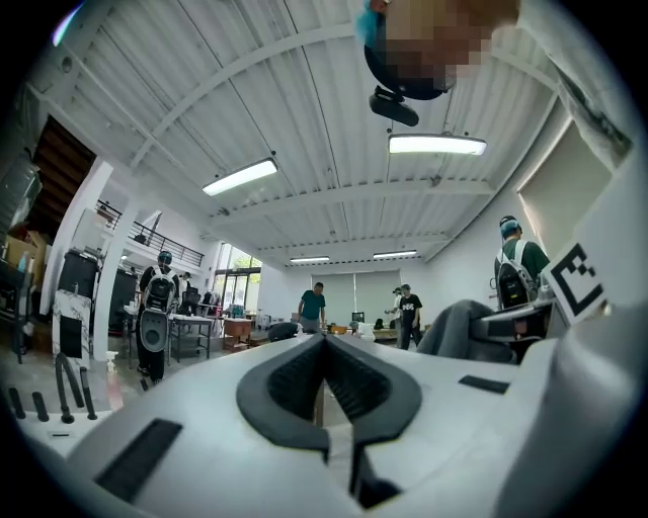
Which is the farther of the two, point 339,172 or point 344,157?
point 339,172

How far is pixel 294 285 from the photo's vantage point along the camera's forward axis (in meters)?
5.837

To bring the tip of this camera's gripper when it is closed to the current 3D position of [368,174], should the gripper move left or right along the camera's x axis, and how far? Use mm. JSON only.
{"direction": "right", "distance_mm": 661}

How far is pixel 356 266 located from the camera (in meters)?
5.603

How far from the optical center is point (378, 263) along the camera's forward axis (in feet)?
17.943

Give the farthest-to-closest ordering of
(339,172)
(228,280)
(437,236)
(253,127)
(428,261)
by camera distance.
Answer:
(228,280), (428,261), (437,236), (339,172), (253,127)

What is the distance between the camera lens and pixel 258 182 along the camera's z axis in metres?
2.182

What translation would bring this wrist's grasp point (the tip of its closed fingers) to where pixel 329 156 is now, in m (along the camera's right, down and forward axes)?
(0.083, -1.374, 1.660)

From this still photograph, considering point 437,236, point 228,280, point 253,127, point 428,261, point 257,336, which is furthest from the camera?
point 228,280

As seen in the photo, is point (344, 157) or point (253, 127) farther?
point (344, 157)

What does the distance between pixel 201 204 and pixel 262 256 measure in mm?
2514

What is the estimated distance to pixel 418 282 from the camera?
4948 mm

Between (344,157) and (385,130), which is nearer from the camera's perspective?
(385,130)

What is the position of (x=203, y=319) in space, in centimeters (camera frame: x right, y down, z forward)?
(-239.6, 123.7, 248.6)

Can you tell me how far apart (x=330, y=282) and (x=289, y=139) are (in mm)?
4952

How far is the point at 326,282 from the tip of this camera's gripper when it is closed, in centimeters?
581.0

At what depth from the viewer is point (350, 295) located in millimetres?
5562

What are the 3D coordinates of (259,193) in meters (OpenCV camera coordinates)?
(-1.086, -1.111, 2.425)

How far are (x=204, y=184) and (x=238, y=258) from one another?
184.19 inches

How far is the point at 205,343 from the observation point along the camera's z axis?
2.633 m

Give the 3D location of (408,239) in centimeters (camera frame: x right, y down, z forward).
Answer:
(230.6, -49.8, 377.4)

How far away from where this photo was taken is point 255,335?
4.394 m

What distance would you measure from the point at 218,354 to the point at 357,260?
504.8 cm

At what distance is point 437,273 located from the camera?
4.492 m

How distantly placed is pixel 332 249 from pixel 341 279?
186.1 centimetres

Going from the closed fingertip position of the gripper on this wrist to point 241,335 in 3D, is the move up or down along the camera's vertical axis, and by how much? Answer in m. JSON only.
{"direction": "down", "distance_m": 1.908}

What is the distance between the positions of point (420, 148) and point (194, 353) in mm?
4903
